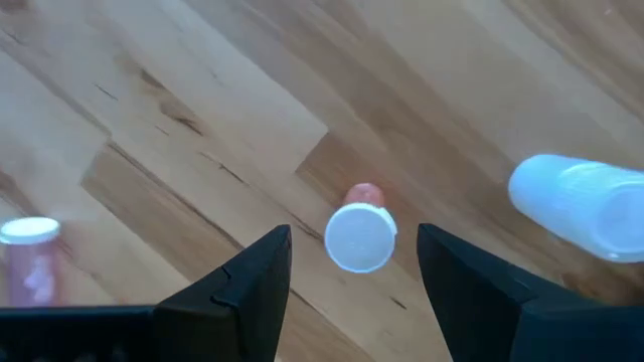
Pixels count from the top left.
Moving straight along its axis, the tool tip reaches the level of the white bottle at 584,205 after 8 millimetres.
The horizontal and vertical correction to target the white bottle at 584,205 is 80 millimetres right and 8 millimetres up.
